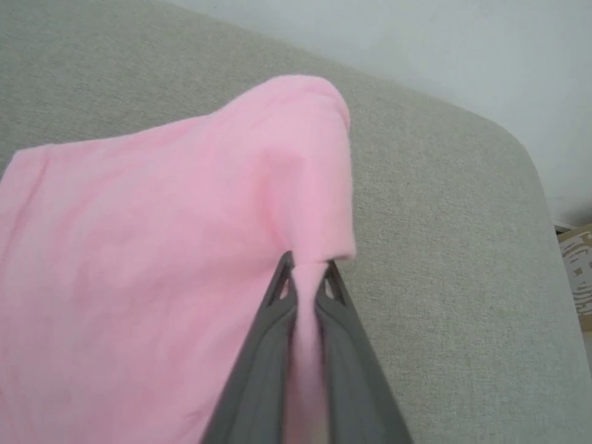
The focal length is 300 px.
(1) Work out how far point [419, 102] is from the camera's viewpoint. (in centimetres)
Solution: 33.8
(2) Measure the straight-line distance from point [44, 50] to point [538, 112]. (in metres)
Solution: 0.634
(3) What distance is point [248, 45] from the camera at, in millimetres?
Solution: 289
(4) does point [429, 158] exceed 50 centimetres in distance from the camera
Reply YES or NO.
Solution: NO
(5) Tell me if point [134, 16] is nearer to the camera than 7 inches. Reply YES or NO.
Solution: NO
